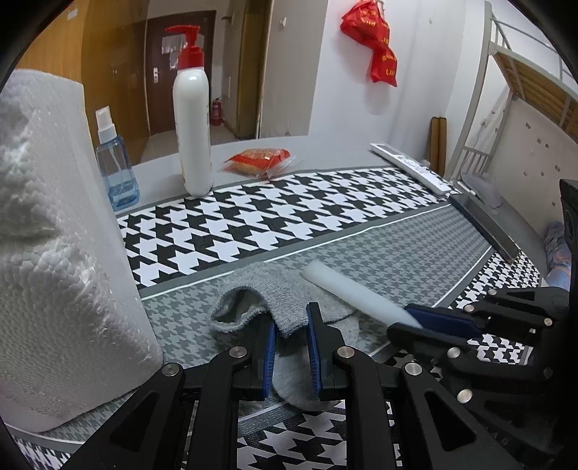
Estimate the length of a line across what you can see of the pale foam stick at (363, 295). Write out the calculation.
Physical span: about 1.6 cm
Edge pixels: (356, 309), (368, 288)
Span in the image = sqrt((368 - 356)^2 + (309 - 288)^2) = 24 px
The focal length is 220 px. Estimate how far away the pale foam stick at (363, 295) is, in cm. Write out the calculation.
Depth = focal length * physical span / span in the image = 220 * 1.6 / 24 = 14.7 cm
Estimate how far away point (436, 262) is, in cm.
20.1
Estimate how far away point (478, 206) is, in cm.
30.3
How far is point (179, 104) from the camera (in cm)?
15.8
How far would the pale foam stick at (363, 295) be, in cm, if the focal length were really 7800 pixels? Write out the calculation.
Depth = focal length * physical span / span in the image = 7800 * 1.6 / 24 = 520.0 cm
